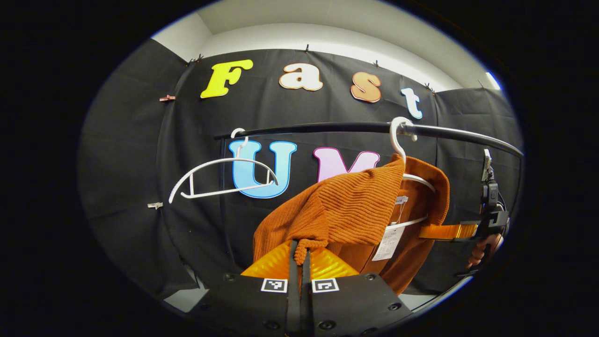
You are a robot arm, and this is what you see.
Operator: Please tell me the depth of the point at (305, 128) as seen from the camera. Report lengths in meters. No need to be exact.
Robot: The depth is 0.27 m.
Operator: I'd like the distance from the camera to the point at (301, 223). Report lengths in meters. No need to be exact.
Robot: About 0.13 m.
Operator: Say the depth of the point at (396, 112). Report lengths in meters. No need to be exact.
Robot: Depth: 0.73 m.
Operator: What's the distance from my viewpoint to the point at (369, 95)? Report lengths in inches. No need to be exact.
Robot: Roughly 28 in from the viewpoint.
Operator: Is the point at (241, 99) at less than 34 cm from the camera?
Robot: no
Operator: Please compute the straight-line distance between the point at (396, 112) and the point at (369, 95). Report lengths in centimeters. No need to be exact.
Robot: They're about 21 cm apart.
